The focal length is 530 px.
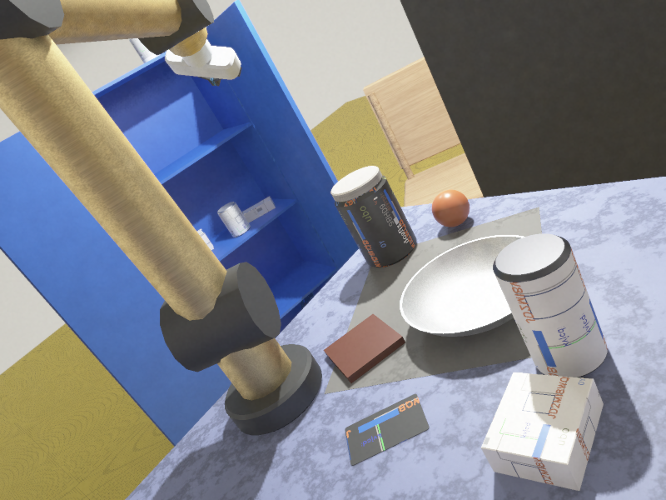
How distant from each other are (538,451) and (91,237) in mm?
1464

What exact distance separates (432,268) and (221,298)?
0.919 feet

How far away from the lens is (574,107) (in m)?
0.97

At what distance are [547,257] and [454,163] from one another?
5.248 feet

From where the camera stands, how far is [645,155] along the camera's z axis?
0.94m

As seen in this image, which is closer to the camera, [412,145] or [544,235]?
[544,235]

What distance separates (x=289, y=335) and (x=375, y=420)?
0.27 m

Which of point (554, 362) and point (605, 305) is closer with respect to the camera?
point (554, 362)

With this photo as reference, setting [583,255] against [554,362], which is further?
[583,255]

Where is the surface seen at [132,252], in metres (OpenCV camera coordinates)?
(-0.203, 0.003, 0.537)

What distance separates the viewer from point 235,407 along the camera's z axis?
640 millimetres

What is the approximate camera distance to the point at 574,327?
449mm

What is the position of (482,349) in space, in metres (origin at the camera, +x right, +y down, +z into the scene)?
(0.160, 0.106, 0.567)

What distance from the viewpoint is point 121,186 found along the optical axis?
0.50 meters

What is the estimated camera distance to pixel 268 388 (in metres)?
0.63

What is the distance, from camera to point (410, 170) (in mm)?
2056

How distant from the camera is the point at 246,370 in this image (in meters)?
0.61
